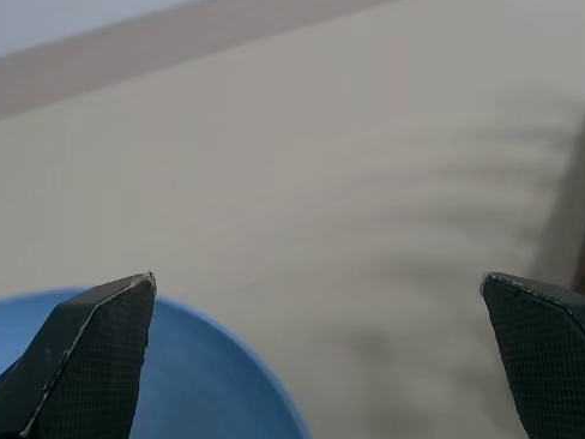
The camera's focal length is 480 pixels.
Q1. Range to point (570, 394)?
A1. 7.1 centimeters

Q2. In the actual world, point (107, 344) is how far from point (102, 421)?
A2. 1.2 centimeters

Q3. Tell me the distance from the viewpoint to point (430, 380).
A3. 12.8 centimeters

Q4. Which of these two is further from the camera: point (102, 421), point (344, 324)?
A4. Point (344, 324)

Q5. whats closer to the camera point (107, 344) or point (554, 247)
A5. Point (107, 344)

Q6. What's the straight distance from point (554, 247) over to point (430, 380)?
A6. 8.9 centimeters

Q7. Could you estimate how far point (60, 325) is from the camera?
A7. 6.8 centimeters

